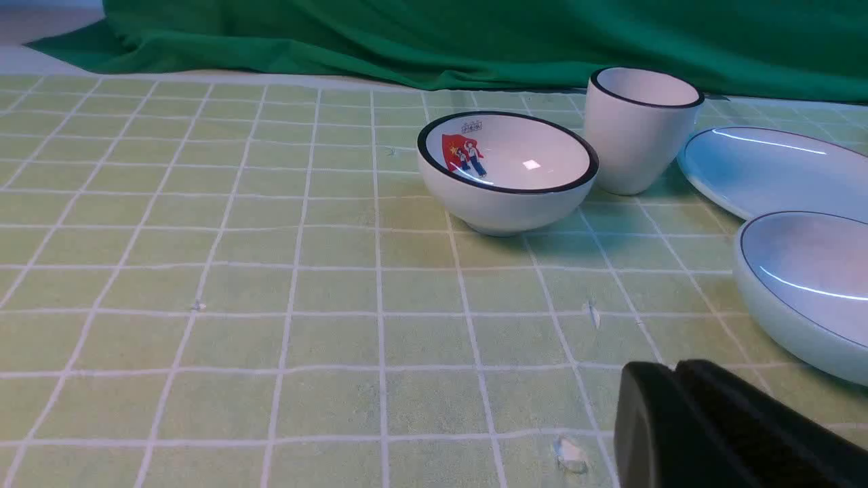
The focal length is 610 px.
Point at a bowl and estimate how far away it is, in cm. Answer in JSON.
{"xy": [507, 167], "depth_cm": 42.7}
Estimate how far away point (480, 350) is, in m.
0.31
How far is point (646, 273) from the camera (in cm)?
37.1
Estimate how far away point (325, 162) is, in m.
0.45
